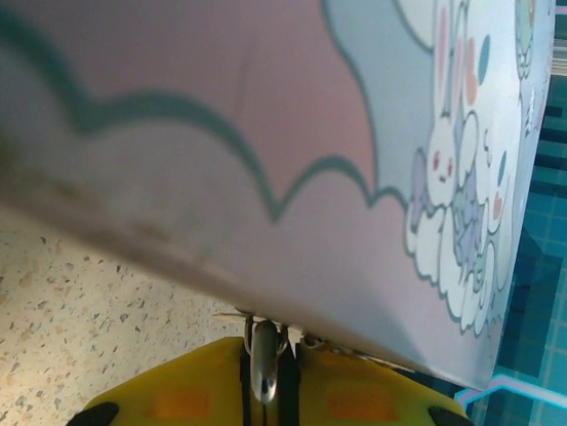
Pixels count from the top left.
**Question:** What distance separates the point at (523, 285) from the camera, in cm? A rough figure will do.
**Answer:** It's about 60 cm away.

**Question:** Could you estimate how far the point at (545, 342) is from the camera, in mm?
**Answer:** It's roughly 580 mm from the lens.

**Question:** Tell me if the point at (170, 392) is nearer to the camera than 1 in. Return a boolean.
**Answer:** false

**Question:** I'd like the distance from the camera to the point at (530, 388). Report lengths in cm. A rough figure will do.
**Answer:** About 57 cm.

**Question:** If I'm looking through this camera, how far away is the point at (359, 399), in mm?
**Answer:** Roughly 69 mm from the viewpoint.

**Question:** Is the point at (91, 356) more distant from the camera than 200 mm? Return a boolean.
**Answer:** false

